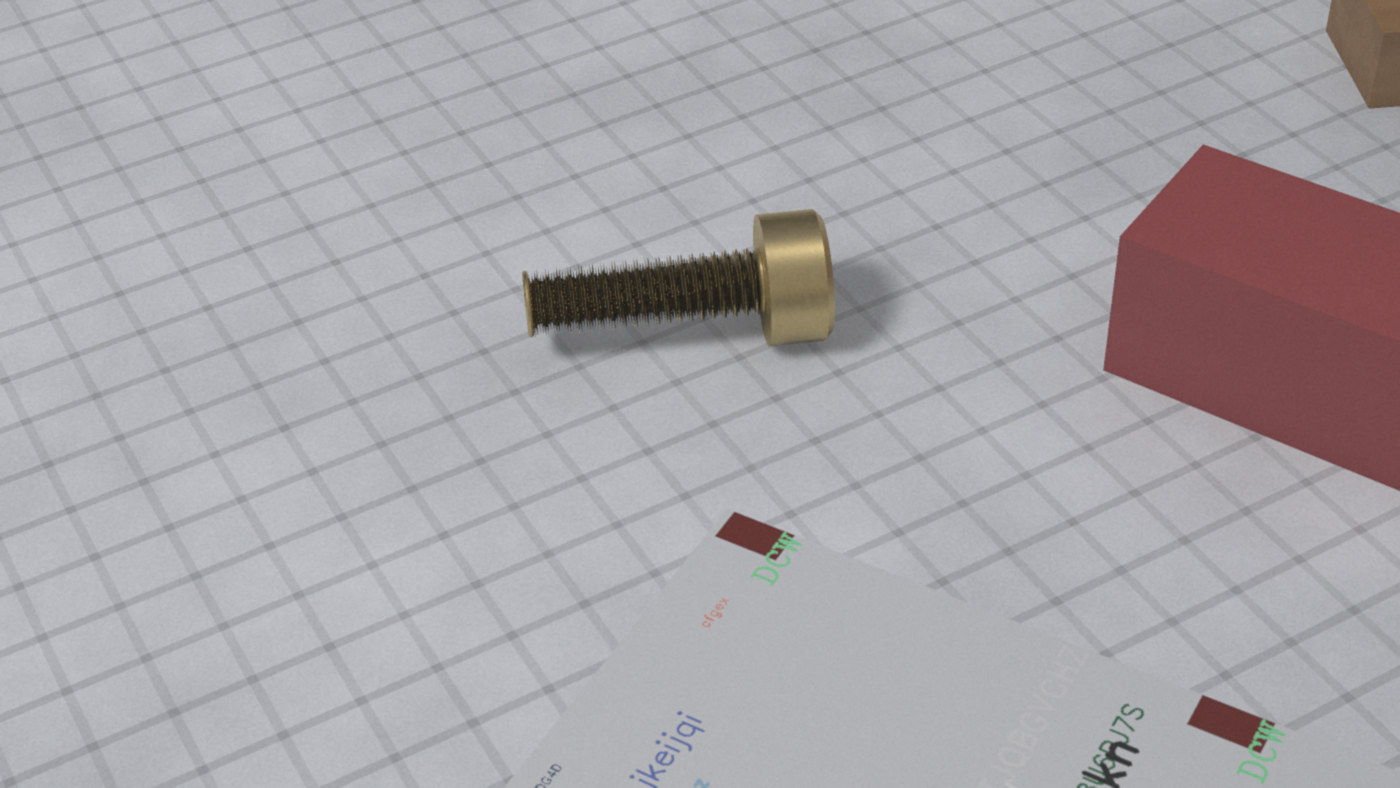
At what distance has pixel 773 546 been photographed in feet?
1.401

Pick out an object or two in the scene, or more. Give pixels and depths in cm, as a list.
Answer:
- bolt (714, 284): 49.7 cm

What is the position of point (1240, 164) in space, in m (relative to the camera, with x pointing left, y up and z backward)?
(-0.121, 0.051, -0.490)

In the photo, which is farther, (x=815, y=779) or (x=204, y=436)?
(x=204, y=436)

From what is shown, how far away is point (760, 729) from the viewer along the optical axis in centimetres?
39.3

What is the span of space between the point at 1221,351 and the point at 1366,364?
0.108 ft

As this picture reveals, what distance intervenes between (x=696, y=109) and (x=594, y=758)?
9.34 inches

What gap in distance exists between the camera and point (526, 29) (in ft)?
2.006

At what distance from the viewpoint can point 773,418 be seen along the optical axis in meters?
0.489

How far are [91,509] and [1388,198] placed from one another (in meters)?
0.319

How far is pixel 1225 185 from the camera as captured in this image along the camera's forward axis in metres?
0.484

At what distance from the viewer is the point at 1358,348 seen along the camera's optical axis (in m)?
0.451

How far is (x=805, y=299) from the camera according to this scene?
488 millimetres

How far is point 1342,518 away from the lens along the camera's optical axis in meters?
0.461

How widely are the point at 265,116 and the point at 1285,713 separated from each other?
31.2cm

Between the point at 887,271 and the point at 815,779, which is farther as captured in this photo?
the point at 887,271

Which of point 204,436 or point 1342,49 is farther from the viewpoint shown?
point 1342,49

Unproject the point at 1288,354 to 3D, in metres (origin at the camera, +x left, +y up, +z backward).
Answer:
(-0.125, 0.008, -0.463)
